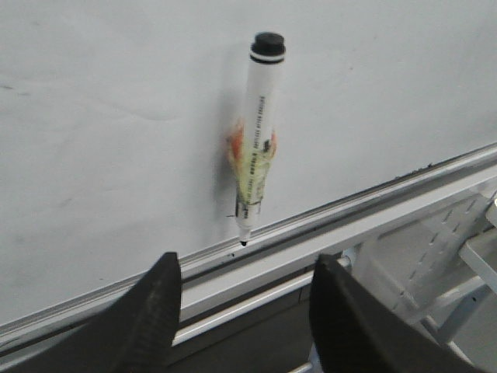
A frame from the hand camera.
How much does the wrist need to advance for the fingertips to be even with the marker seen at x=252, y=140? 0.083 metres
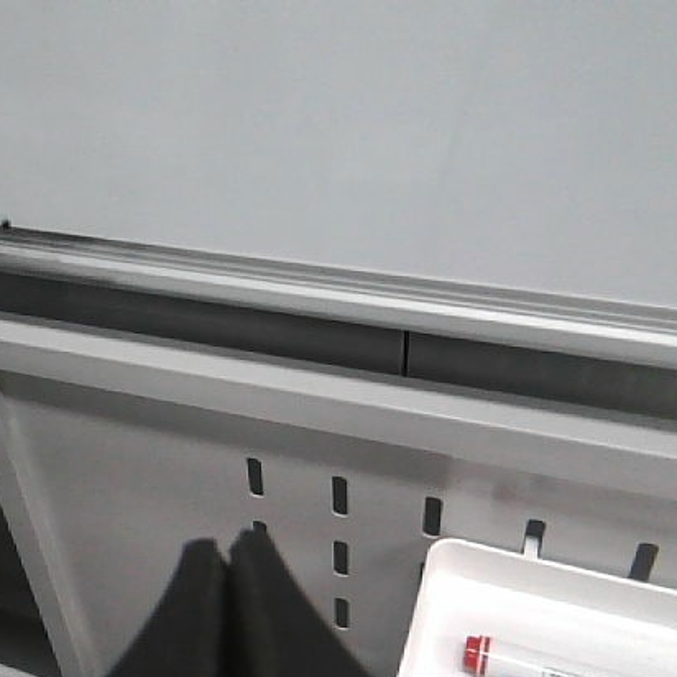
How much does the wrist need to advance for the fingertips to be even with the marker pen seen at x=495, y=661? 0.158 metres
